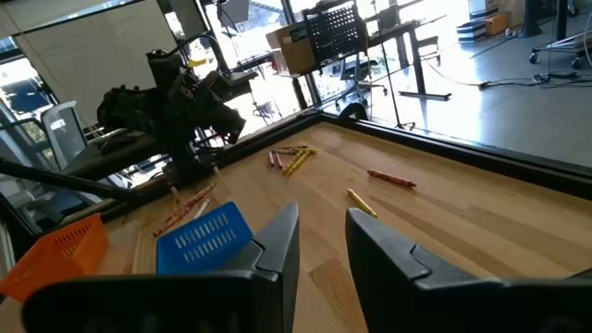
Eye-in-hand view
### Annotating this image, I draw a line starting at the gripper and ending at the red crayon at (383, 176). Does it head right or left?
Right.

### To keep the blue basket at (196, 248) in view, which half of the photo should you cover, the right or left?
Right.

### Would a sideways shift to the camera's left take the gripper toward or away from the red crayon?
Away from.

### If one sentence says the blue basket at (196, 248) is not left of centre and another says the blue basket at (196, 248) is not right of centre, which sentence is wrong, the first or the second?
The first.

